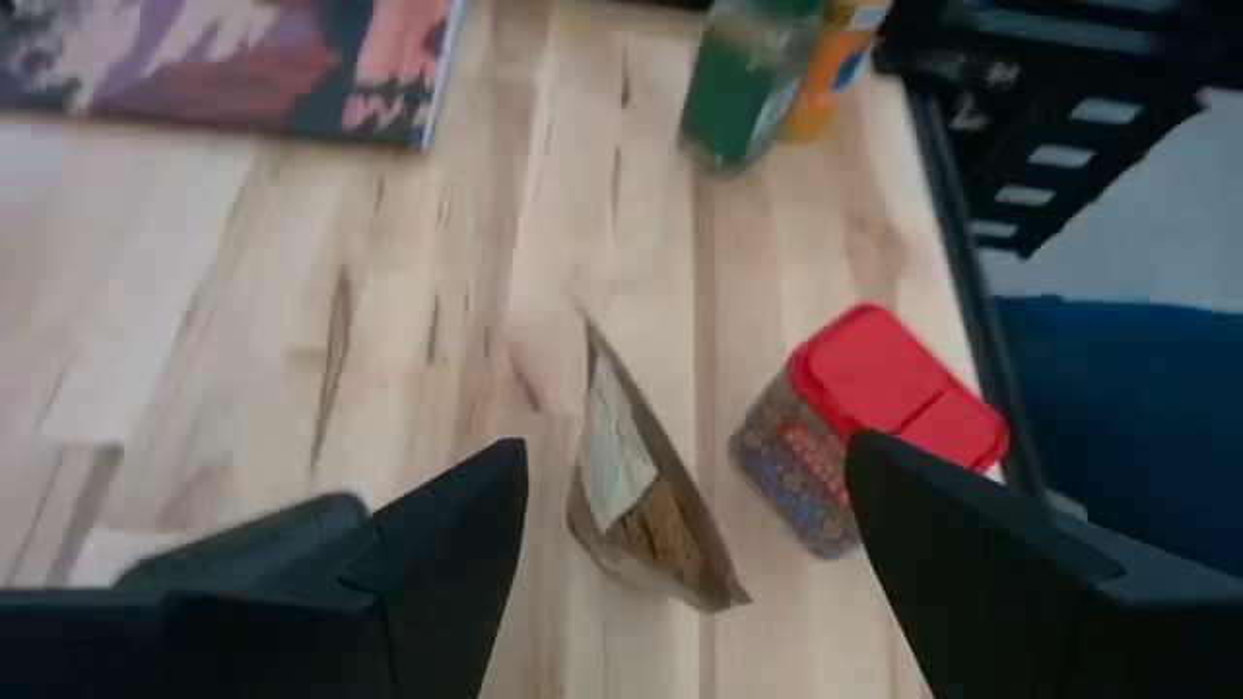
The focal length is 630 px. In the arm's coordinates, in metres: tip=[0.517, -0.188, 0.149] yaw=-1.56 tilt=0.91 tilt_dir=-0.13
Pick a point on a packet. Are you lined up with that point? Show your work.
Packet: at (636, 513)
Spot straight below the gripper: (587, 610)
Gap right in the image ≈ 0.003 m
Gap up in the image ≈ 0.011 m
Image right, in the arm's axes = (cos(yaw), sin(yaw)) = (cos(-1.56), sin(-1.56)) = (0.011, -1.000)
Image up, in the arm's axes = (-sin(yaw), cos(yaw)) = (1.000, 0.011)
Move = gap right × image right + gap up × image up = 0.003 × (0.011, -1.000) + 0.011 × (1.000, 0.011) = (0.011, -0.003) m
Target = tip + move = (0.517, -0.188) + (0.011, -0.003) = (0.528, -0.191) m
Distance to move = √(0.011² + (-0.003)²) = 0.011 m
Lined up (within 0.02 m)? 0.011 < 0.02, so yes
